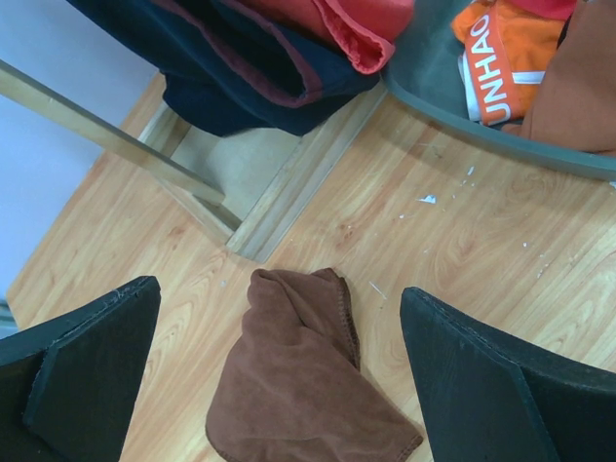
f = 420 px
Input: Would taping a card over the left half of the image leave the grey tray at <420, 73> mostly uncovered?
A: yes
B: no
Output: A
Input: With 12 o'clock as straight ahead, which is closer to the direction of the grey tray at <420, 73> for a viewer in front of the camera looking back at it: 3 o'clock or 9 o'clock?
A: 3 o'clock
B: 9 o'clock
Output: B
